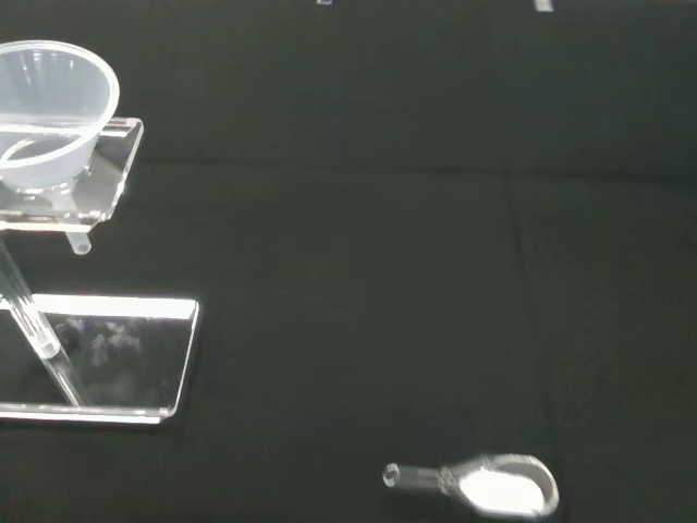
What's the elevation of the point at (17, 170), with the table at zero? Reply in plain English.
Relative to the table, the height of the point at (17, 170) is 207mm.

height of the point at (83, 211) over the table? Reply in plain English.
Measured up from the table, the point at (83, 211) is at 182mm.

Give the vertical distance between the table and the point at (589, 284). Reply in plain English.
Measured up from the table, the point at (589, 284) is at 0mm.

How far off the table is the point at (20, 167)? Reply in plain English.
Measured up from the table, the point at (20, 167) is at 210mm.

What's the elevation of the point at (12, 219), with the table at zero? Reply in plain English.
Relative to the table, the height of the point at (12, 219) is 179mm.

